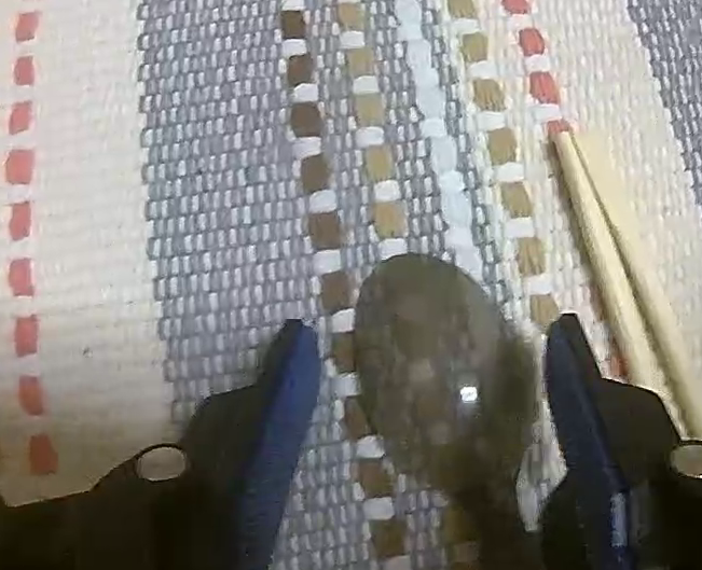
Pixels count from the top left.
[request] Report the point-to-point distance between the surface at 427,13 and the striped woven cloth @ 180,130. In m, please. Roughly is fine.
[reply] Best guess: 0.07 m.
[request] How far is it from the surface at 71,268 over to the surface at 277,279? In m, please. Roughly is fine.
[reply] 0.05 m or so.
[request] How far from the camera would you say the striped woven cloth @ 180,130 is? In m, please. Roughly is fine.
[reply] The camera is 0.14 m from the striped woven cloth @ 180,130.
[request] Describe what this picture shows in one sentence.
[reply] A gripper with two black and blue jaws is positioned around a dark, see-through spoon on a striped woven cloth, with a pair of light wooden chopsticks to the right.
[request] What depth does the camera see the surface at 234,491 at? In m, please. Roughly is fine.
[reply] It's about 0.08 m away.
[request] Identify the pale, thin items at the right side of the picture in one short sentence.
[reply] They look like a pair of wooden chopsticks.
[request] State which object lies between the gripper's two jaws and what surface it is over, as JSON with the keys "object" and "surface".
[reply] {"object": "spoon", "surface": "striped woven cloth"}
